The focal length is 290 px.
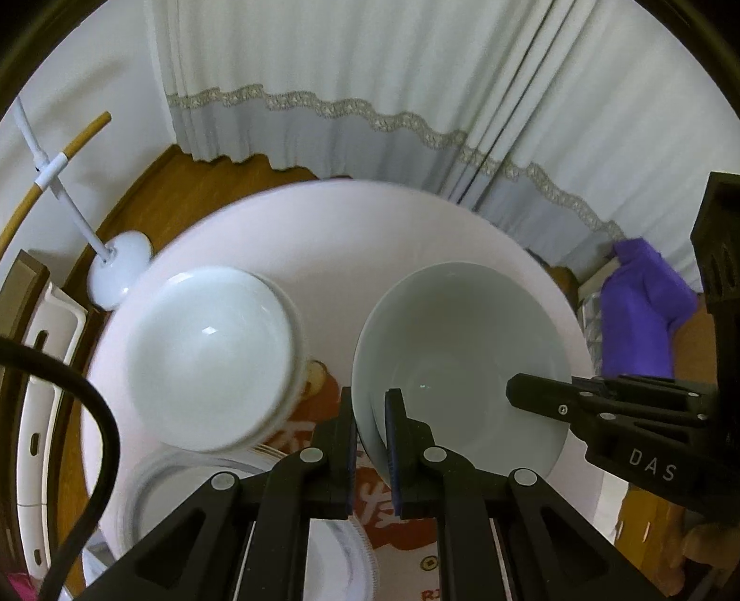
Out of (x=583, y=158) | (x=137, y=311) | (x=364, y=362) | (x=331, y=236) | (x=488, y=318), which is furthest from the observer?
(x=583, y=158)

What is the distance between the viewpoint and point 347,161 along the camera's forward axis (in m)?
1.198

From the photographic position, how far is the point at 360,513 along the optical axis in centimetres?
21.5

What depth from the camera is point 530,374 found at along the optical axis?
0.154m

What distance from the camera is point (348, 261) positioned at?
1.073 feet

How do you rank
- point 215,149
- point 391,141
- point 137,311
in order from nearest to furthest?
point 137,311
point 391,141
point 215,149

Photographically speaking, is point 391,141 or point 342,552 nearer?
point 342,552

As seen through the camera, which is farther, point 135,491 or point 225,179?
point 225,179

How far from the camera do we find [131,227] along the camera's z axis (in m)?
1.095

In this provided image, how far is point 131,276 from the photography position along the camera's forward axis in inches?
38.40

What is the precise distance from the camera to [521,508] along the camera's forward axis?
52 millimetres

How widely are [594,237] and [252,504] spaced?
4.701 feet

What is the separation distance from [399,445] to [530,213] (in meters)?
1.270

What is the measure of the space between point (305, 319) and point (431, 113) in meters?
0.914

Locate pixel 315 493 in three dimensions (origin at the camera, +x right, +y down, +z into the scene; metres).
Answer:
(-0.014, 0.050, 0.065)

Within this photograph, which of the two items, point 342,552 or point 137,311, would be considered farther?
point 137,311

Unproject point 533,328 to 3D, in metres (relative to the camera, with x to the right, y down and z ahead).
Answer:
(0.095, 0.015, 0.153)

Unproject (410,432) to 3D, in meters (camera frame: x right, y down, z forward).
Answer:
(0.014, 0.043, 0.091)

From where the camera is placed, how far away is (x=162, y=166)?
4.249 feet

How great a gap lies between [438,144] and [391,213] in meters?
0.790

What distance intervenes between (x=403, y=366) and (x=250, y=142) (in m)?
1.467

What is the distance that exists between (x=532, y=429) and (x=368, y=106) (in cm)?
109.4

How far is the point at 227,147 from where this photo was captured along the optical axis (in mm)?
1254
